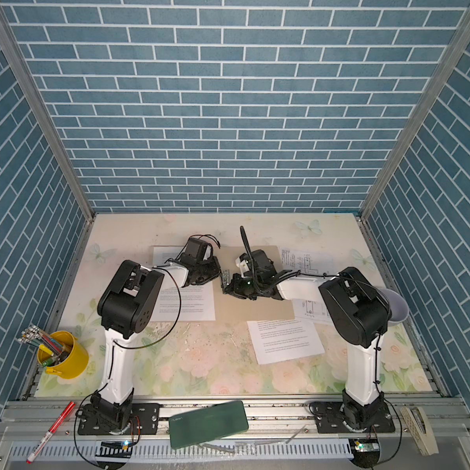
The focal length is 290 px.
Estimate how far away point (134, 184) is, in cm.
116.2
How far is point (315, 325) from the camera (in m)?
0.923
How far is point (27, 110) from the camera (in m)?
0.885
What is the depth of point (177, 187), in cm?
117.7
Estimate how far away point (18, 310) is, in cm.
82.1
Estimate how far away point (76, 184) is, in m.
1.129
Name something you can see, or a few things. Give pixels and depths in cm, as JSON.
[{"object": "coloured pencils bundle", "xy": [50, 350], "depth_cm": 75.6}, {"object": "yellow pencil cup", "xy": [61, 355], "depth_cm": 73.2}, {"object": "green phone", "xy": [222, 420], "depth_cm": 73.6}]
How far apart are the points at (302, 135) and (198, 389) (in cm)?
87.6
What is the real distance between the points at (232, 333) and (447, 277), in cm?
64.7
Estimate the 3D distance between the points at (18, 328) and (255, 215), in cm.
91.6
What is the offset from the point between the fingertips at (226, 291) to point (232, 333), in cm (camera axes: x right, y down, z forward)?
1.3, 11.8, -8.6
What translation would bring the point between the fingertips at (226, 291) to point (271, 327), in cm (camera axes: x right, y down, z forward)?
13.9, 10.2, -7.2
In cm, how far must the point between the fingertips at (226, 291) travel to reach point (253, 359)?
23.7
